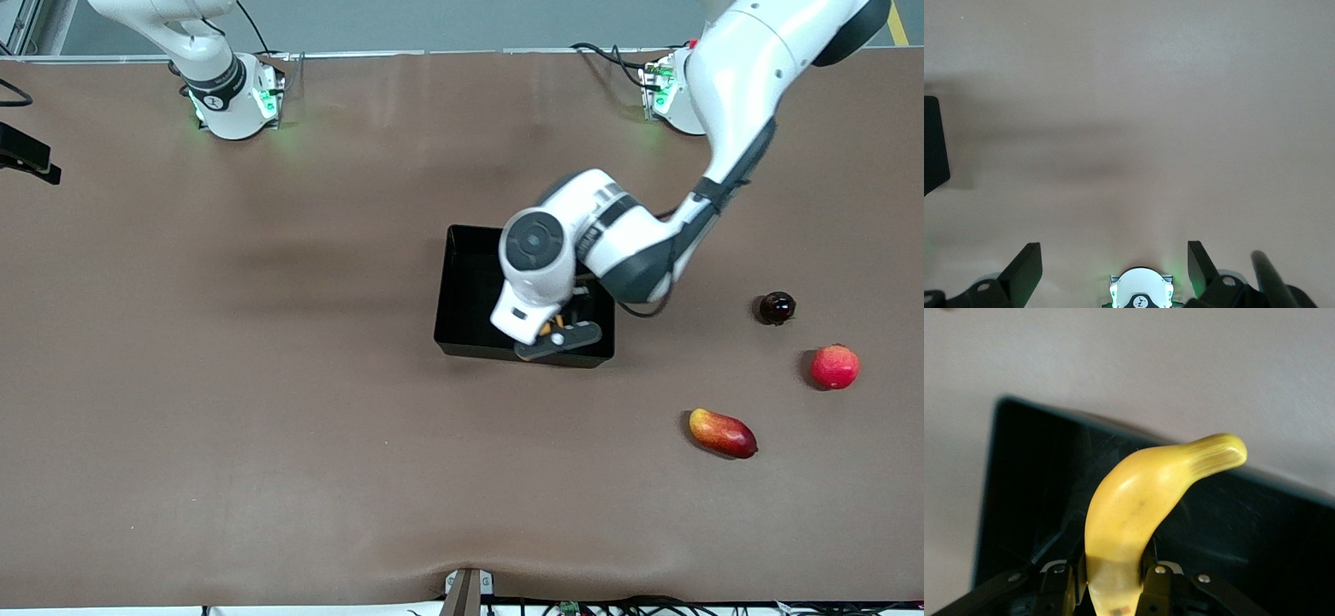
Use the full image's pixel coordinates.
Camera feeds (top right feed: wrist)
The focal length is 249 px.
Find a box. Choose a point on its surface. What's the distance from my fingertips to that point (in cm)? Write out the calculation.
Where the fingertips would meet: at (1114, 245), depth ≈ 16.4 cm
Box: at (931, 145), depth ≈ 59.9 cm
Ahead = object depth - fingertip depth = 59.9 - 16.4 = 43.5 cm
Right of the fingertips ≈ -47.5 cm
Down from the fingertips ≈ -8.3 cm
Straight-line distance = √(ahead² + right² + down²) = √(43.5² + (-47.5)² + (-8.3)²) = 64.9 cm
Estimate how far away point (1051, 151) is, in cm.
64.9
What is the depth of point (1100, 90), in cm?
60.0
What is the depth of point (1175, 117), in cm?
61.1
